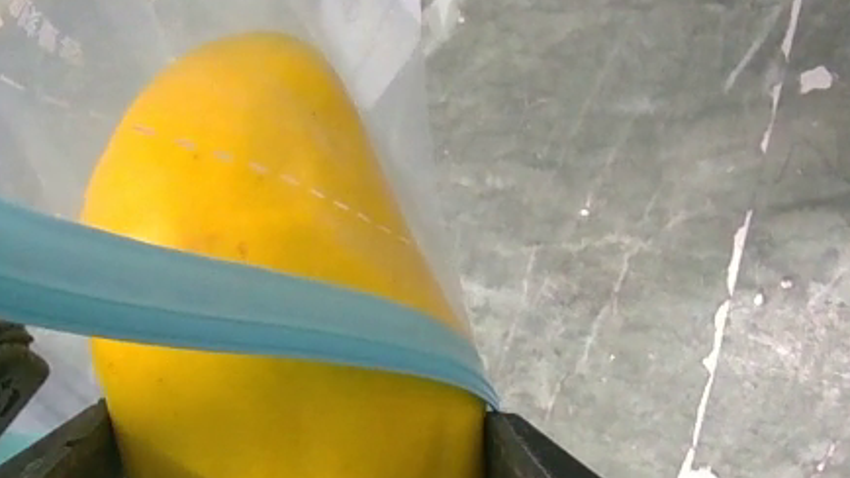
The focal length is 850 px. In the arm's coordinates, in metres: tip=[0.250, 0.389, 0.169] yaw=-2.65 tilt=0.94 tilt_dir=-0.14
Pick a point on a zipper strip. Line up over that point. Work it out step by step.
Zipper strip: at (87, 273)
Where the gripper would land: (309, 426)
Offset right in the picture ≈ 0.009 m, after correcting for the viewing angle (in raw pixels, the point is left of the landing spot)
Offset up in the picture ≈ 0.040 m
Picture right, in the arm's axes = (cos(yaw), sin(yaw)) = (cos(-2.65), sin(-2.65)) = (-0.882, -0.472)
Picture up, in the arm's axes = (-sin(yaw), cos(yaw)) = (0.472, -0.882)
Move = offset right × picture right + offset up × picture up = 0.009 × (-0.882, -0.472) + 0.040 × (0.472, -0.882) = (0.011, -0.040) m
Goal = tip + move = (0.250, 0.389) + (0.011, -0.040) = (0.261, 0.349) m
Distance to move = √(0.011² + (-0.040)²) = 0.041 m
Lined up before the move (within 0.02 m)? 0.041 ≥ 0.02, so no
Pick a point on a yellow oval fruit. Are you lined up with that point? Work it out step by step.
Yellow oval fruit: at (290, 384)
Where the gripper would land: (309, 426)
Offset right in the picture ≈ 0.018 m, after correcting for the viewing angle (in raw pixels, the point is left of the landing spot)
Offset up in the picture ≈ 0.020 m
Picture right, in the arm's axes = (cos(yaw), sin(yaw)) = (cos(-2.65), sin(-2.65)) = (-0.882, -0.472)
Picture up, in the arm's axes = (-sin(yaw), cos(yaw)) = (0.472, -0.882)
Move = offset right × picture right + offset up × picture up = 0.018 × (-0.882, -0.472) + 0.020 × (0.472, -0.882) = (-0.006, -0.026) m
Goal = tip + move = (0.250, 0.389) + (-0.006, -0.026) = (0.244, 0.363) m
Distance to move = √((-0.006)² + (-0.026)²) = 0.027 m
Lined up (within 0.02 m)? 0.027 ≥ 0.02, so no
